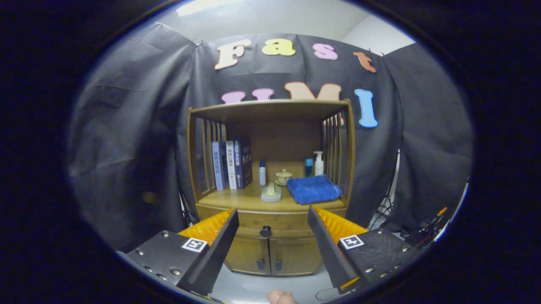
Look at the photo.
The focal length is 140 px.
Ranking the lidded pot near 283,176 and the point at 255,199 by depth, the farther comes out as the lidded pot near 283,176.
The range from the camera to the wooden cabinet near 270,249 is 41.5 centimeters.
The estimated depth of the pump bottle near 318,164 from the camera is 65.2 centimeters.
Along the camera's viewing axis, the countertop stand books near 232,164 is 60.3 centimeters out.
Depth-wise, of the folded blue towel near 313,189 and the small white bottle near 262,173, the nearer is the folded blue towel.
